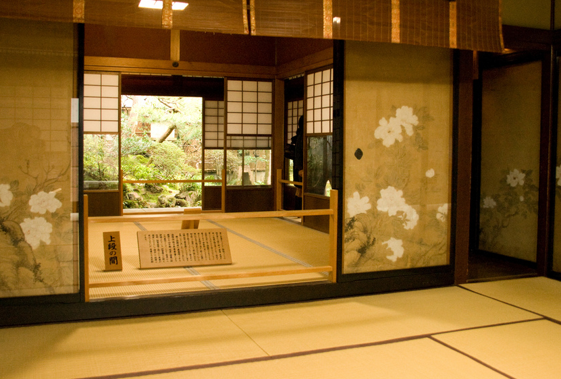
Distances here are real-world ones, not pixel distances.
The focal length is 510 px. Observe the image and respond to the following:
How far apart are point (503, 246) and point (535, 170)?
81cm

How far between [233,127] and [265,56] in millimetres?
1144

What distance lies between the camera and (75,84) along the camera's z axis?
291 cm

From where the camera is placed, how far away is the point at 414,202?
151 inches

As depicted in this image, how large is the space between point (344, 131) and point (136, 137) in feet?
26.3

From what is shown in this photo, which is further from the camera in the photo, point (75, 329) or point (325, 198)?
point (325, 198)

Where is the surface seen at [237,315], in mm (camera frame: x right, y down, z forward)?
(-264, 782, 3165)

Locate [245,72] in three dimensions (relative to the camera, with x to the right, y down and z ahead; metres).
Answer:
(-0.52, -1.72, 7.38)

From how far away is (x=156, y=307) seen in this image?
313 centimetres

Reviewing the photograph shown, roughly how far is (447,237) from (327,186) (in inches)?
92.9

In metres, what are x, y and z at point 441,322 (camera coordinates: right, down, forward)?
(0.97, 0.80, 3.08)

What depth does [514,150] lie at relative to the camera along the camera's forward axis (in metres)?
4.57

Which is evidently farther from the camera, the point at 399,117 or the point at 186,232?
the point at 186,232

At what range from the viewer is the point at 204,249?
4.35m

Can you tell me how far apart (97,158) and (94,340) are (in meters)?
4.70

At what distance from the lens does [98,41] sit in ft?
21.9

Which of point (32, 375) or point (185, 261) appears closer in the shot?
point (32, 375)

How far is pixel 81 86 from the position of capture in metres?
2.92

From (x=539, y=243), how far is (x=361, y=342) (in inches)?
93.1

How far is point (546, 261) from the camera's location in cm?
425

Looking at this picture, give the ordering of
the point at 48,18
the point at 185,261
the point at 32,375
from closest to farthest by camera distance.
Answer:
the point at 32,375
the point at 48,18
the point at 185,261

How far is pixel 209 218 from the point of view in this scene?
2.87 metres

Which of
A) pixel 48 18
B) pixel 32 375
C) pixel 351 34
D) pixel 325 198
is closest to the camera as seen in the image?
pixel 32 375
